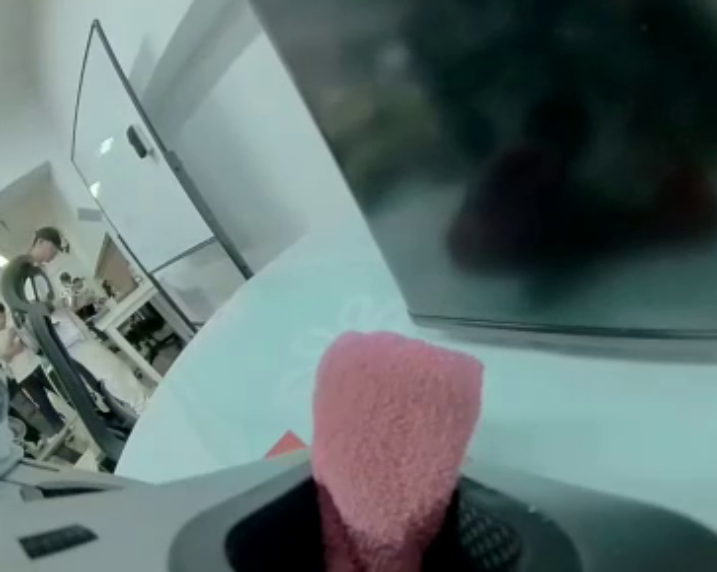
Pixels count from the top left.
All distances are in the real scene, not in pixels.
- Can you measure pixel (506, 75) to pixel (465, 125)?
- About 0.023 meters
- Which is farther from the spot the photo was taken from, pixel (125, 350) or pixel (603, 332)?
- Pixel (125, 350)
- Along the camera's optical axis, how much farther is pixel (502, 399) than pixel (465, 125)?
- About 0.043 meters
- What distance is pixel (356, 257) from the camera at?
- About 0.412 meters
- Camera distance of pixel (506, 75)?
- About 0.080 meters
